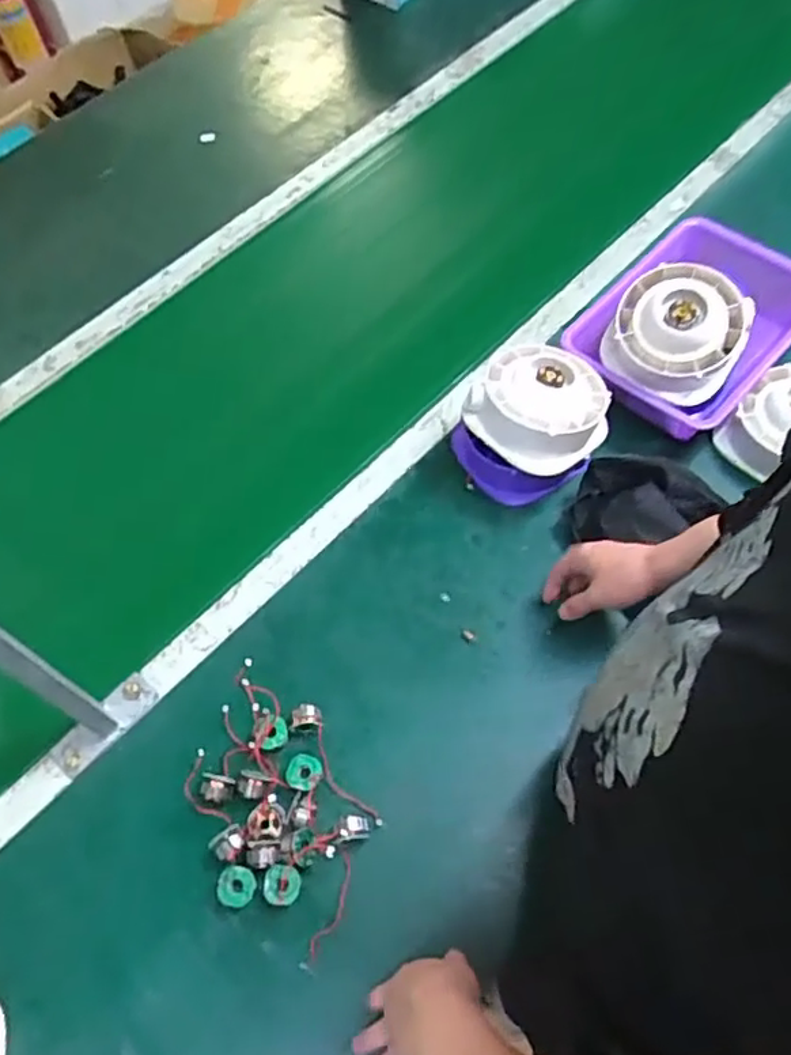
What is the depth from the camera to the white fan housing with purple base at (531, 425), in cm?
83.1
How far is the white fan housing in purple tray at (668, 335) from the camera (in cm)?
81.5
